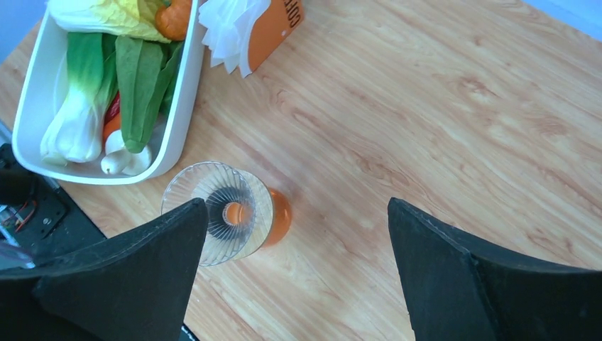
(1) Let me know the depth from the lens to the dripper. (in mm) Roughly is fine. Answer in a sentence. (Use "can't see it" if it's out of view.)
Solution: The camera is 343 mm from the dripper.
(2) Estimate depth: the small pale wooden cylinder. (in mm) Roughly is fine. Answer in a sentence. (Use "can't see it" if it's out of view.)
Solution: can't see it
